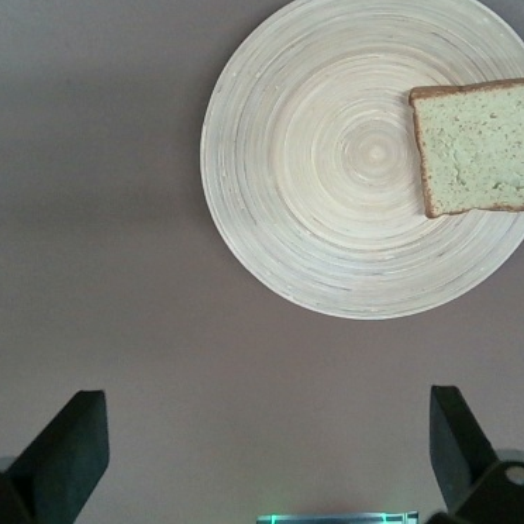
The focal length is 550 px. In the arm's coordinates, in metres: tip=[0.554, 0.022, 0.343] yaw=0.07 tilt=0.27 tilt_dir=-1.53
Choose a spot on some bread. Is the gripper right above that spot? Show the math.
Bread: pixel (506, 144)
Where the gripper would land: (295, 129)
Error right in the picture ≈ 0.174 m
Error up in the picture ≈ -0.008 m
Picture right, in the arm's axes = (cos(yaw), sin(yaw)) = (cos(0.07), sin(0.07)) = (0.998, 0.070)
Picture up, in the arm's axes = (-sin(yaw), cos(yaw)) = (-0.070, 0.998)
Move = error right · picture right + error up · picture up = 0.174 · (0.998, 0.070) + (-0.008) · (-0.070, 0.998) = (0.174, 0.004) m
Target = tip + move = (0.554, 0.022) + (0.174, 0.004) = (0.728, 0.026) m
Distance to move = √(0.174² + 0.004²) = 0.174 m
Lined up (within 0.02 m)? 0.174 ≥ 0.02, so no
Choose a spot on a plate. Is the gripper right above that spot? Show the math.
Plate: pixel (312, 161)
Where the gripper would land: (295, 129)
Error right in the picture ≈ 0.014 m
Error up in the picture ≈ -0.031 m
Picture right, in the arm's axes = (cos(yaw), sin(yaw)) = (cos(0.07), sin(0.07)) = (0.998, 0.070)
Picture up, in the arm's axes = (-sin(yaw), cos(yaw)) = (-0.070, 0.998)
Move = error right · picture right + error up · picture up = 0.014 · (0.998, 0.070) + (-0.031) · (-0.070, 0.998) = (0.016, -0.030) m
Target = tip + move = (0.554, 0.022) + (0.016, -0.030) = (0.570, -0.008) m
Distance to move = √(0.016² + (-0.030)²) = 0.034 m
Lined up (within 0.02 m)? 0.034 ≥ 0.02, so no
